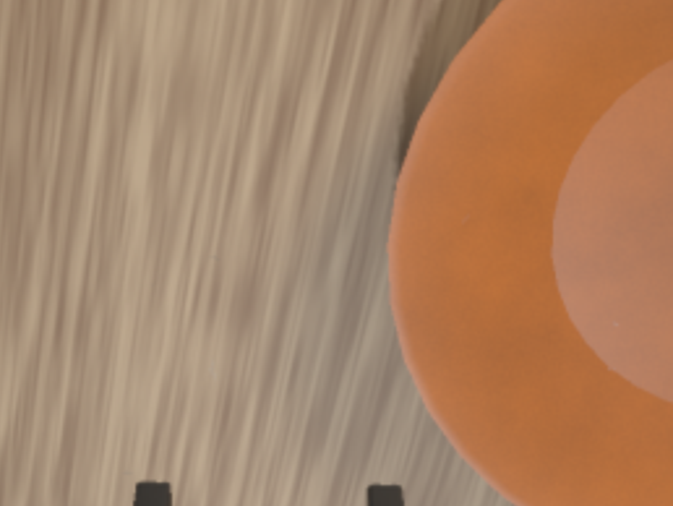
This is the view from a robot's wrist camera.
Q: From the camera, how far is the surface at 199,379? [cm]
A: Its depth is about 33.1cm.
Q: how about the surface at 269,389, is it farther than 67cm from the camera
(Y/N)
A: N
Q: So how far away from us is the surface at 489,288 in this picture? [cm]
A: The surface at 489,288 sits about 30.0cm away.
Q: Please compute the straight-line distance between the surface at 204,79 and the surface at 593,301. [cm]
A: Looks like 10.6cm.
